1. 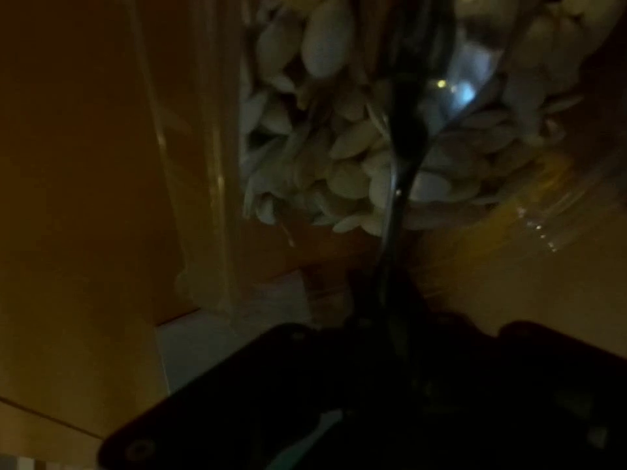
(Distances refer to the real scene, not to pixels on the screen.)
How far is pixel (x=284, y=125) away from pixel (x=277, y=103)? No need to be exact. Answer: about 7 mm
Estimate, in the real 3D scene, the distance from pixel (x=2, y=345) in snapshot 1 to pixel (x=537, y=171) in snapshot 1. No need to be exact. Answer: about 293 mm
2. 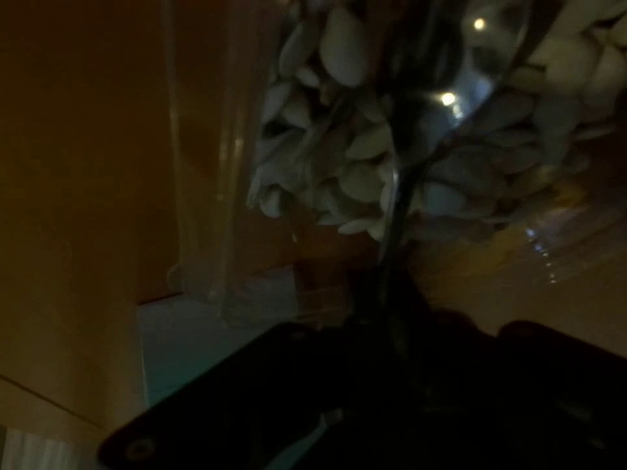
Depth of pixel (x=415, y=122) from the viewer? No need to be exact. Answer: about 119 mm
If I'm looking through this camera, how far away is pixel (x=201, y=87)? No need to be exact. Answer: about 151 mm
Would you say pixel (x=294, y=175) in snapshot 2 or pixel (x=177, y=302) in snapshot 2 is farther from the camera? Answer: pixel (x=177, y=302) in snapshot 2
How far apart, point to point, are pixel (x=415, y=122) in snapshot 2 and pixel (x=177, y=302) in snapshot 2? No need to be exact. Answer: about 233 mm
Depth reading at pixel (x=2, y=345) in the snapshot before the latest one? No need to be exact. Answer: about 273 mm
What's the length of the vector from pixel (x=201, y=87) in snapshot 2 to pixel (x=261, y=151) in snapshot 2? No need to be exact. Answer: about 33 mm
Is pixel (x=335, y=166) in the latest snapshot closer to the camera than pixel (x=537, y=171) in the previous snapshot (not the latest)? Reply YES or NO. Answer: YES
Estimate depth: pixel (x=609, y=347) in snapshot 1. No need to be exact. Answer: about 186 mm
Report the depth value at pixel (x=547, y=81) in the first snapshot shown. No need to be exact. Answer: about 136 mm
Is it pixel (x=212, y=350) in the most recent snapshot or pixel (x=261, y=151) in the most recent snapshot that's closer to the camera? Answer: pixel (x=261, y=151) in the most recent snapshot
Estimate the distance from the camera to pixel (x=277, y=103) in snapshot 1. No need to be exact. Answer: about 131 mm
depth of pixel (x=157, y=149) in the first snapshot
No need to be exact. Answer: about 172 mm
